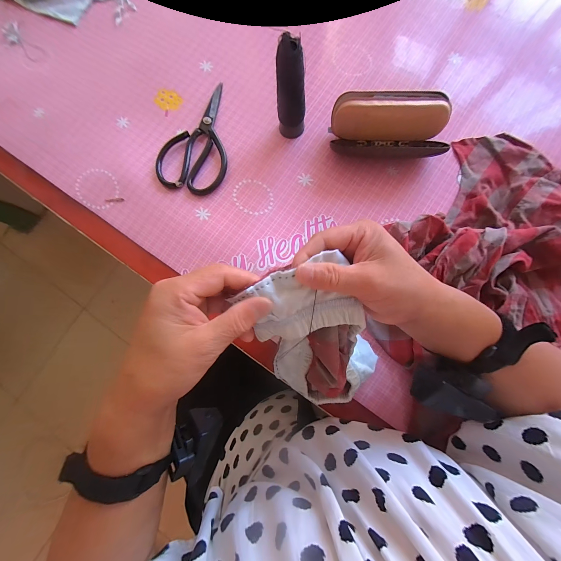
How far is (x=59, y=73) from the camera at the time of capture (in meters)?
0.438

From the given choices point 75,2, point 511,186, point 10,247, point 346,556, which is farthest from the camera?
point 10,247

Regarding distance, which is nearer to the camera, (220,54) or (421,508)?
(421,508)

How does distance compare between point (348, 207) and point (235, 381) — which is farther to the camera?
point (235, 381)

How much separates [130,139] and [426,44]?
500 millimetres

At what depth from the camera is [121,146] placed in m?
0.401

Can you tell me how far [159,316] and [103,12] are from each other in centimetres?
63.6

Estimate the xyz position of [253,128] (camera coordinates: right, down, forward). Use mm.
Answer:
(-44, -245, 392)

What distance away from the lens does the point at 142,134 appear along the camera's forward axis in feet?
1.324

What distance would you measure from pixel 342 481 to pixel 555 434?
182 mm

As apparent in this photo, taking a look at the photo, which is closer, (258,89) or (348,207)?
(348,207)

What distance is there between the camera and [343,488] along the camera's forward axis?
22.3 cm

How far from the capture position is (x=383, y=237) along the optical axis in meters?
0.189

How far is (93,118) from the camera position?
0.412 m

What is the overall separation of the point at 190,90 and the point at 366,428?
55.8 cm

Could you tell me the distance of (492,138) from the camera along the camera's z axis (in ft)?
1.162

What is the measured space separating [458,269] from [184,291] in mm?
301

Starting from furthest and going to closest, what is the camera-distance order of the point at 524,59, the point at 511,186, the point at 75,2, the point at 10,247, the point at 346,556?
the point at 10,247 > the point at 75,2 > the point at 524,59 > the point at 511,186 > the point at 346,556

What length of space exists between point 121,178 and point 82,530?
16.44 inches

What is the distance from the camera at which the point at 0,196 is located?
46.53 inches

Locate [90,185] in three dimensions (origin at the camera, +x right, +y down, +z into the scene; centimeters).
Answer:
(-30.5, -15.2, 39.1)

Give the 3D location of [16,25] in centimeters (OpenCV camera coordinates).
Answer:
(-49.2, -47.7, 45.5)

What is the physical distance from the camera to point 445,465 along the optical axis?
0.227 meters
